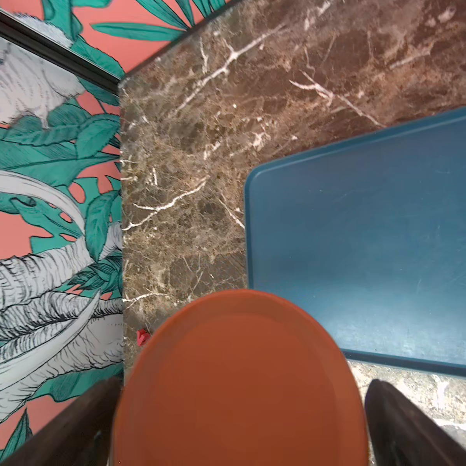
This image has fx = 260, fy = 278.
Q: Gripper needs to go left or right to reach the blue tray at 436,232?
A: To reach the blue tray at 436,232, the hand has to go right.
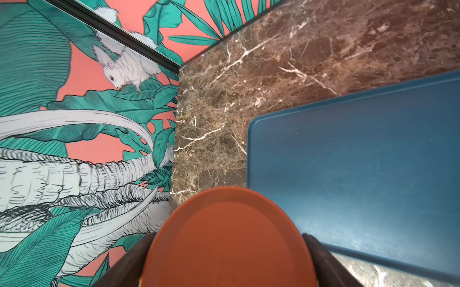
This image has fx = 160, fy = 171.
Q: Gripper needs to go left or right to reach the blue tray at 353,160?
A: To reach the blue tray at 353,160, the hand has to go right.
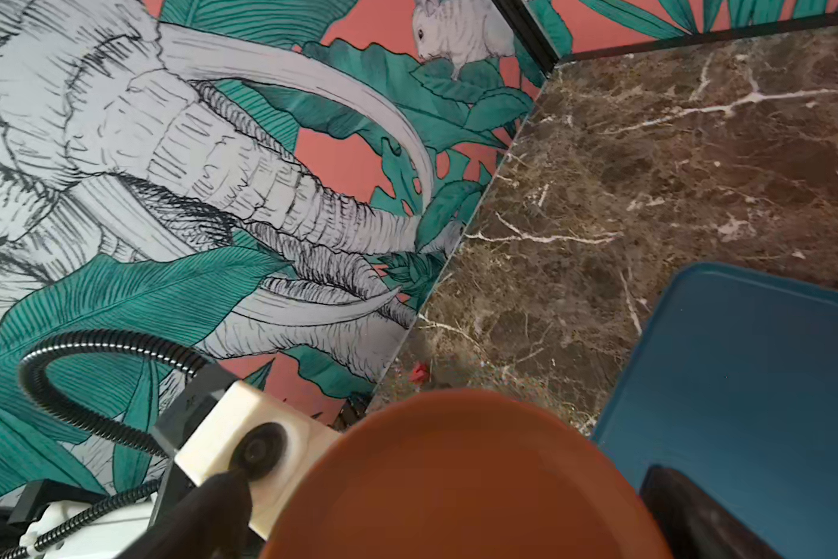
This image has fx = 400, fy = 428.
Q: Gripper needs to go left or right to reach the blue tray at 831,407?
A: To reach the blue tray at 831,407, the hand has to go right.
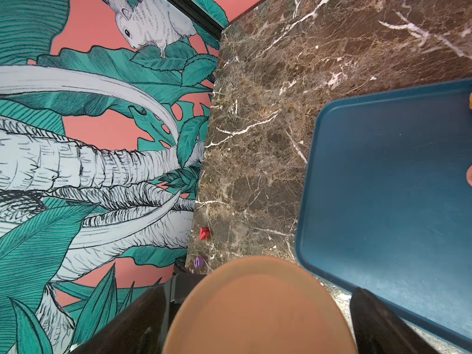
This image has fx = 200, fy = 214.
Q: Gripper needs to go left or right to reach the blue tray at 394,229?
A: To reach the blue tray at 394,229, the hand has to go right.
